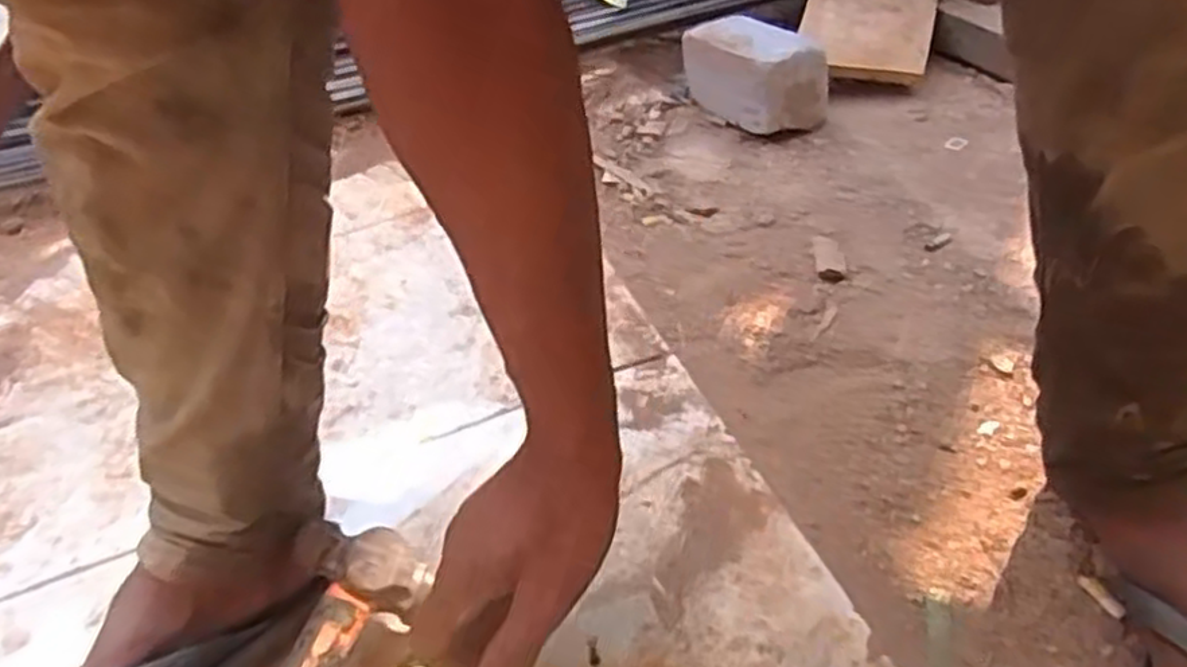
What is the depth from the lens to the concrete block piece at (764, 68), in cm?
118.1
